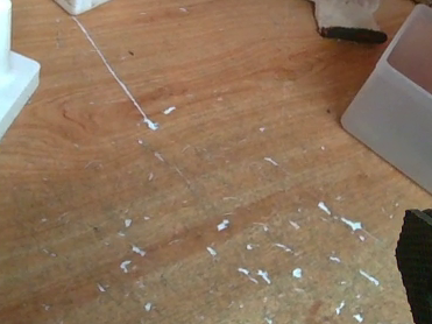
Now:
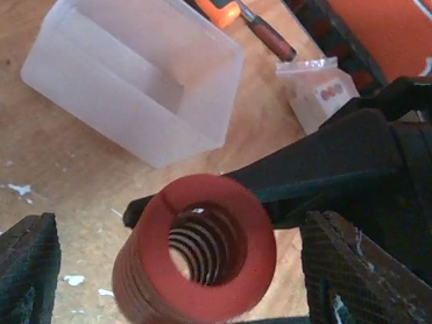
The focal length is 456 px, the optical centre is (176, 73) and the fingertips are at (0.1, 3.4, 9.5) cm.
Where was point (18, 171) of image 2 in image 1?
[348, 207]
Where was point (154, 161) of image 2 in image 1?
out of view
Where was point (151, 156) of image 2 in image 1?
out of view
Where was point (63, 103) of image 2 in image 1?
[383, 151]
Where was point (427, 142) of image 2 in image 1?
out of view
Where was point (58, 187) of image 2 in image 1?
[387, 231]
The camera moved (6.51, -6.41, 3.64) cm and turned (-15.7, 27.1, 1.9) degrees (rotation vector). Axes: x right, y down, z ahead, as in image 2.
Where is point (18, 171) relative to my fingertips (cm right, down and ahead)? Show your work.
Same point in image 1: (348, 207)
Lens distortion: small
Without the rotation = (348, 207) rotated by (15.7, -27.1, -1.9) degrees = (123, 71)
Disparity in x = 123 - 18 = 105 px
Pixels from centre = 123 - 176 = -53 px
Depth = (focal length * move right - pixels from centre * move ahead) / disparity = (456 * 6.51 - (-53) * 3.64) / 105 = (2968.56 - (-192.92)) / 105 = 3161.48 / 105 = 30.1 cm
Right of the camera: about -10.6 cm
Down from the camera: about 6.5 cm
Offset = (right, down, depth) - fingertips = (-10.6, 6.5, 30.1) - (0.1, 3.4, 9.5) = (-10.7, 3.1, 20.6) cm
Would the fingertips close on that exact spot? no
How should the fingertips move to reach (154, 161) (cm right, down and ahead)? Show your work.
Same point in image 1: out of view, so can't triangulate
Depth by eye: about 35.1 cm
Right of the camera = (x - centre x) * depth / focal length = (154 - 176) * 35.1 / 456 = -1.7 cm
Down from the camera = (y - centre y) * depth / focal length = (161 - 73) * 35.1 / 456 = 6.8 cm
Offset = (right, down, depth) - fingertips = (-1.7, 6.8, 35.1) - (0.1, 3.4, 9.5) = (-1.8, 3.4, 25.6) cm
Would the fingertips close on that exact spot? no
